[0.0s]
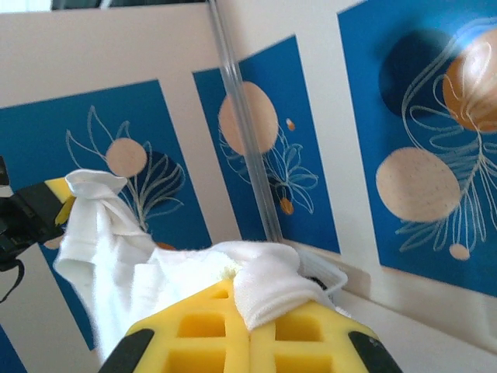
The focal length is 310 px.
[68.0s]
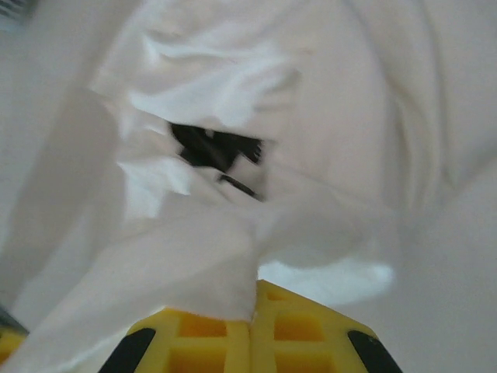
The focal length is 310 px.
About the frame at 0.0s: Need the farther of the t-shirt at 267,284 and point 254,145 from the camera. Point 254,145
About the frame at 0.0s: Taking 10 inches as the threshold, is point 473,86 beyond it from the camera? Yep
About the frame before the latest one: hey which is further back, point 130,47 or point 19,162 Point 130,47
